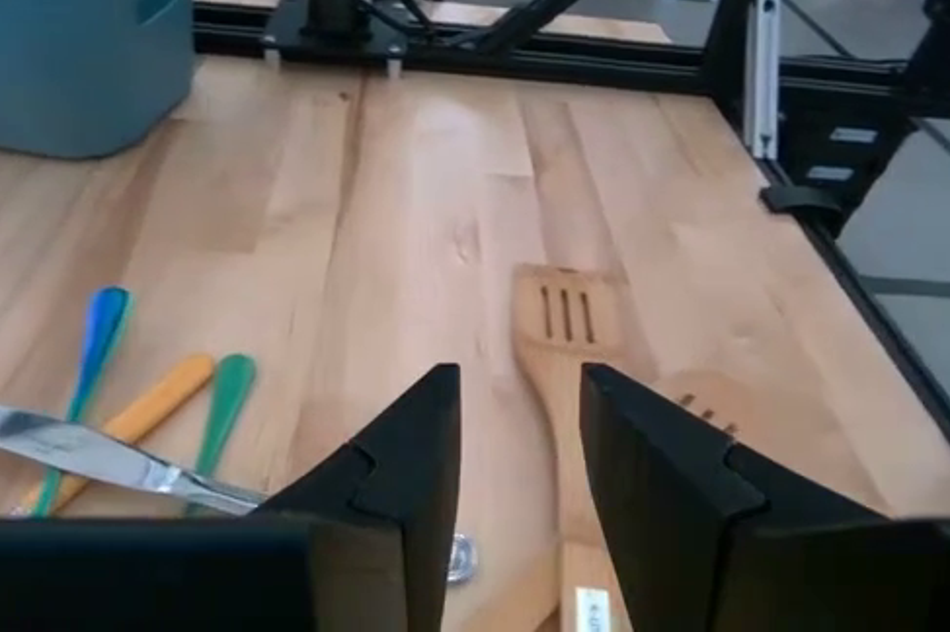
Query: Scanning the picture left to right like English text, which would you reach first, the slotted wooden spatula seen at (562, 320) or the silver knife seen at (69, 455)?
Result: the silver knife
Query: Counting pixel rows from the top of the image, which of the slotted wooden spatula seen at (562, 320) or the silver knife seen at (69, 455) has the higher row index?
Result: the silver knife
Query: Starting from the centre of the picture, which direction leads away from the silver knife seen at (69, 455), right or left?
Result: right
